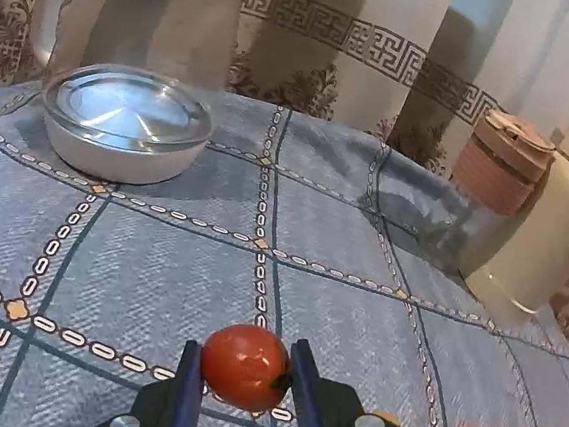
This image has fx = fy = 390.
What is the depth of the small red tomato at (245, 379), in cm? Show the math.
True size ≈ 2.7 cm
Edges: (245, 324), (245, 409)
Size in pixels = 409 − 324 = 85 px
Depth = focal length × true size / size in pixels = 390 × 2.7 / 85 = 12.4 cm
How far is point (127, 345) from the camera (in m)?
0.181
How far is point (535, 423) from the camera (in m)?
0.246
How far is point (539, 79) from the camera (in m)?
0.390
